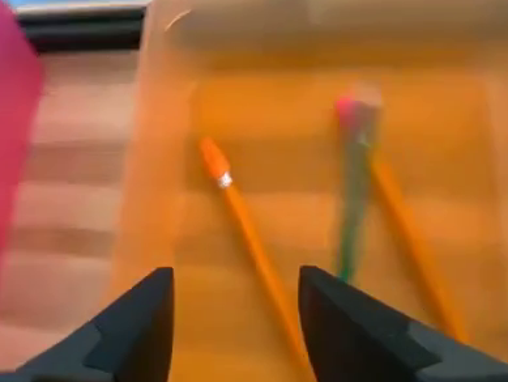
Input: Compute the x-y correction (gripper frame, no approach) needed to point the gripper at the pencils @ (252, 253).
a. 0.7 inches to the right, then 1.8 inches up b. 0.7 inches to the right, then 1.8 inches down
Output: b. 0.7 inches to the right, then 1.8 inches down
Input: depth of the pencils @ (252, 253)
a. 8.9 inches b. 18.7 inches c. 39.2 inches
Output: a. 8.9 inches
